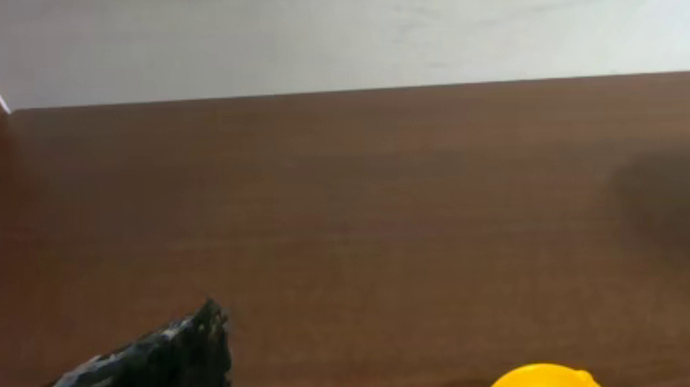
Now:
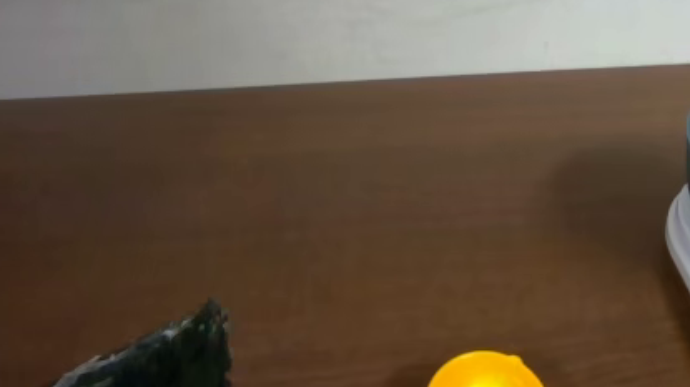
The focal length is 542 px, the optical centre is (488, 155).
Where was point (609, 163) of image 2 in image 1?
[680, 167]
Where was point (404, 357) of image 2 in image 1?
[453, 371]
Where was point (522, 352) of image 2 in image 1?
[592, 368]
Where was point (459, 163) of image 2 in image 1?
[514, 166]
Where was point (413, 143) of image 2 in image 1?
[464, 146]
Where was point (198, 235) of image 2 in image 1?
[237, 235]
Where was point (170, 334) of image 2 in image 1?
on the gripper
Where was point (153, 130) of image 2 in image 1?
[201, 134]
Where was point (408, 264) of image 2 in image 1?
[458, 270]
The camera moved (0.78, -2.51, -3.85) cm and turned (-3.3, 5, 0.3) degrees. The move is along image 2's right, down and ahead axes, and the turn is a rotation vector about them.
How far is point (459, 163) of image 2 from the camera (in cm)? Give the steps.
In image 1: (514, 166)
Lens distortion: small
Without the rotation = (514, 166) rotated by (3.3, -5, -0.3) degrees = (467, 135)
Parallax in y = 135 - 163 = -28 px
Pixels from centre = 135 - 155 = -20 px
Depth = (focal length * move down - pixels from centre * move ahead) / parallax = (542 * (-2.51) - (-20) * (-3.85)) / (-28) = (-1360.42 - 77) / (-28) = -1437.42 / (-28) = 51.3 cm
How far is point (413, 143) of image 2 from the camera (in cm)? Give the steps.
In image 1: (464, 146)
Lens distortion: small
Without the rotation = (464, 146) rotated by (3.3, -5, -0.3) degrees = (416, 115)
Parallax in y = 115 - 143 = -28 px
Pixels from centre = 115 - 155 = -40 px
Depth = (focal length * move down - pixels from centre * move ahead) / parallax = (542 * (-2.51) - (-40) * (-3.85)) / (-28) = (-1360.42 - 154) / (-28) = -1514.42 / (-28) = 54.1 cm
